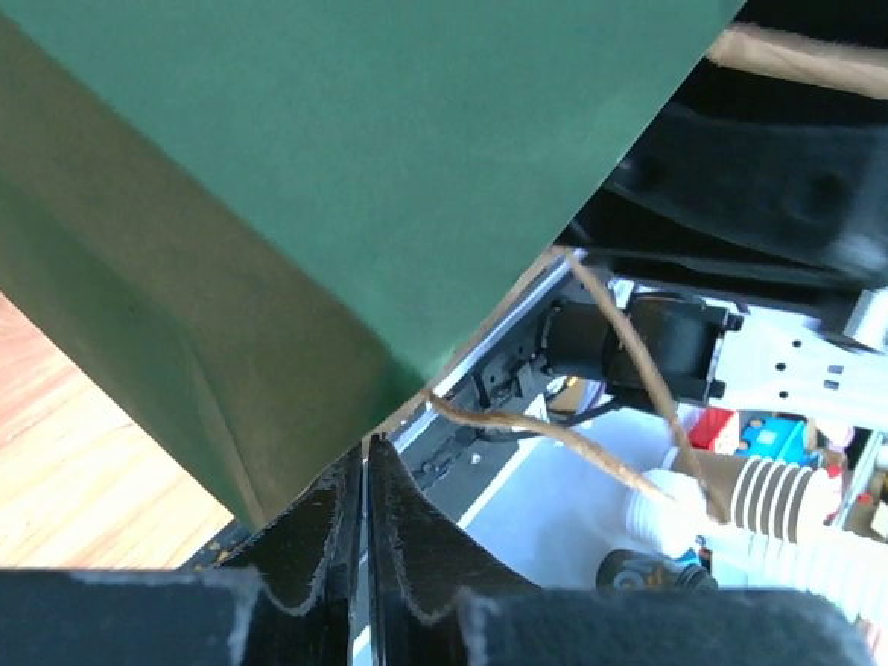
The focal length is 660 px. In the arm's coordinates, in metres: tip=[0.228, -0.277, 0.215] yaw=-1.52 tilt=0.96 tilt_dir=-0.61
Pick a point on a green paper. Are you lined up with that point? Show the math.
Green paper: at (257, 186)
Spot straight below the gripper: (65, 342)
Offset right in the picture ≈ -0.036 m (measured parallel to the ground, though from here the point appears right of the landing spot)
Offset up in the picture ≈ 0.055 m
Picture right, in the arm's axes = (cos(yaw), sin(yaw)) = (cos(-1.52), sin(-1.52)) = (0.051, -0.999)
Picture up, in the arm's axes = (-sin(yaw), cos(yaw)) = (0.999, 0.051)
Move = offset right × picture right + offset up × picture up = -0.036 × (0.051, -0.999) + 0.055 × (0.999, 0.051) = (0.053, 0.039) m
New position = tip + move = (0.228, -0.277) + (0.053, 0.039) = (0.281, -0.238) m
Length of the move = √(0.053² + 0.039²) = 0.066 m
Lined up (within 0.02 m)? 0.066 ≥ 0.02, so no
